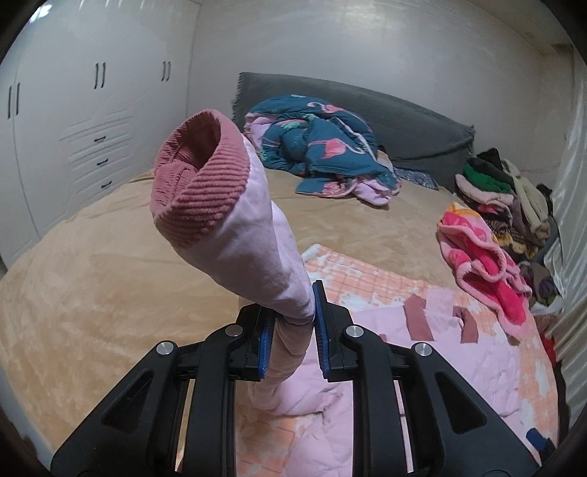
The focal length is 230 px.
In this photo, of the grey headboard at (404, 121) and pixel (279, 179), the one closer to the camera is pixel (279, 179).
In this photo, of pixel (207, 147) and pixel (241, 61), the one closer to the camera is pixel (207, 147).
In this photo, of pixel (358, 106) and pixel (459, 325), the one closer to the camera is pixel (459, 325).
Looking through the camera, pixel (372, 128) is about 1.61m away.
